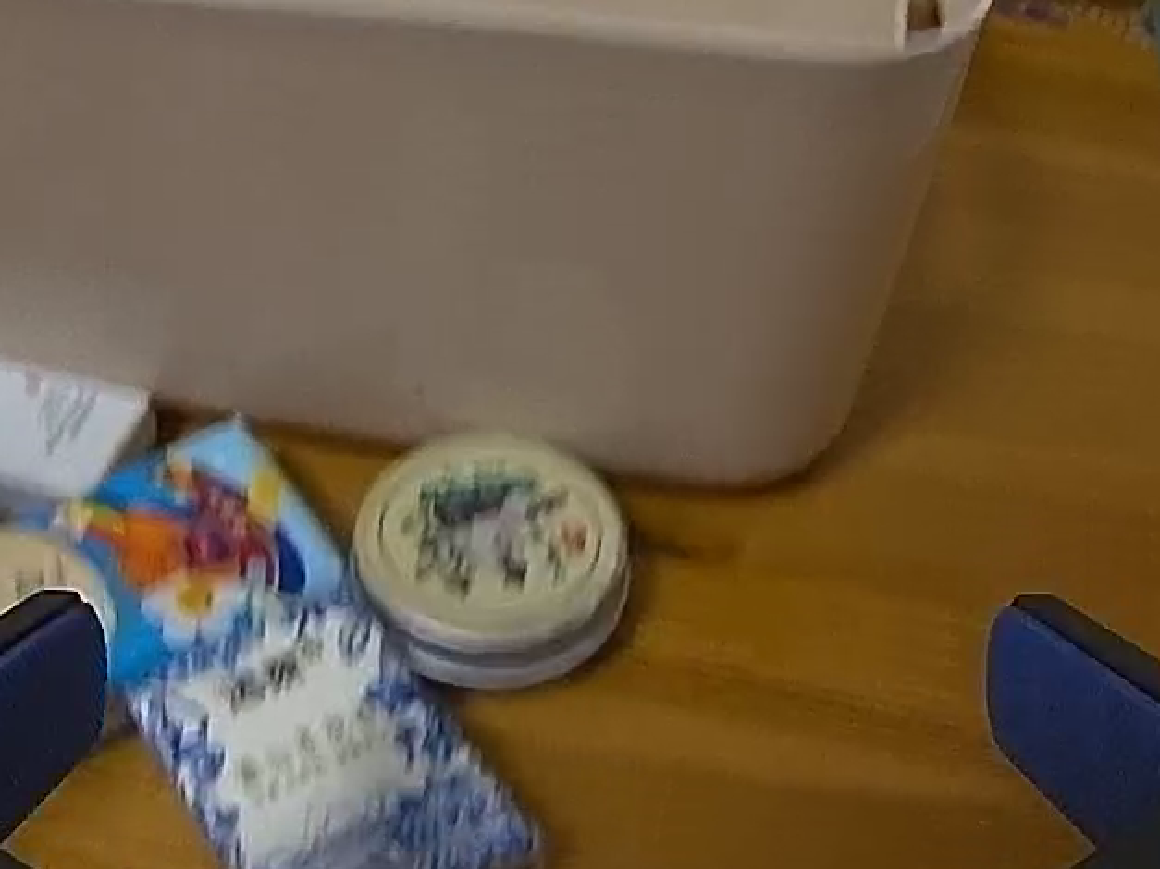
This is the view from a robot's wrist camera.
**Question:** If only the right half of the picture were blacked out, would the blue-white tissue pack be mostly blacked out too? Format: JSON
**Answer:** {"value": "no"}

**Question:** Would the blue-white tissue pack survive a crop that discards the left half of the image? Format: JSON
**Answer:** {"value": "no"}

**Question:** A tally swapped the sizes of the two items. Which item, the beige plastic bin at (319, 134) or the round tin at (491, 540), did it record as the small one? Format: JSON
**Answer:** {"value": "the beige plastic bin"}

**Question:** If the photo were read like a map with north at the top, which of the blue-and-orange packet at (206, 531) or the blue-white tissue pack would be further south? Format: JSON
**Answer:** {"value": "the blue-white tissue pack"}

